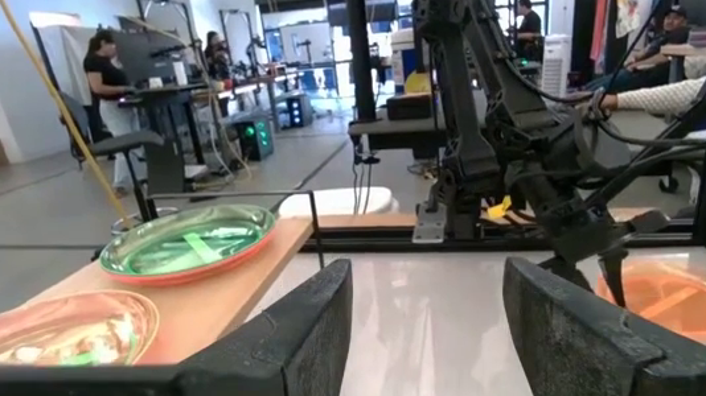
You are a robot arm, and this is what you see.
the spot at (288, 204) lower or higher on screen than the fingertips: higher
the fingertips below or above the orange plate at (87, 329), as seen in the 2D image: above
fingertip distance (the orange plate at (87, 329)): 32.2 cm
